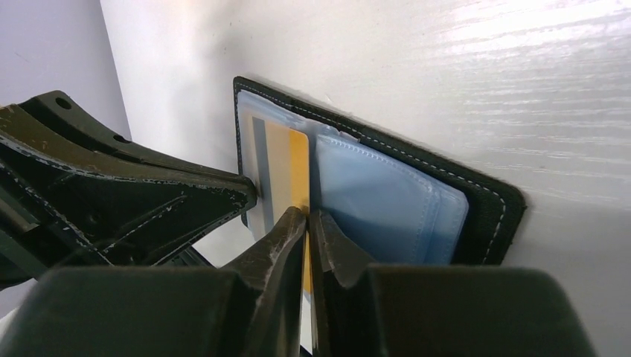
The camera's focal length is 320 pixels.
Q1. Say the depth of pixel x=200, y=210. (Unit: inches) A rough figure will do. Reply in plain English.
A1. Pixel x=200, y=210 sits 7 inches from the camera.

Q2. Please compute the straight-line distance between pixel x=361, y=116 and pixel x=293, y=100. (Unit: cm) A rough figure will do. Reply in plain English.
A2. Pixel x=361, y=116 and pixel x=293, y=100 sit about 4 centimeters from each other.

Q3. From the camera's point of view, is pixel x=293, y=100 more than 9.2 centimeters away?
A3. Yes.

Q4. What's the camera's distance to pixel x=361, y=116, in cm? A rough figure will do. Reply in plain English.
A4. The camera sees pixel x=361, y=116 at a depth of 12 centimeters.

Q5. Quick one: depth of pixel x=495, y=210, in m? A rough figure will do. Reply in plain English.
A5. Seen from the camera, pixel x=495, y=210 lies at a depth of 0.09 meters.

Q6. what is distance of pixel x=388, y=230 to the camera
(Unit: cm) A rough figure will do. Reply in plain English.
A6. Pixel x=388, y=230 has a depth from the camera of 12 centimeters.

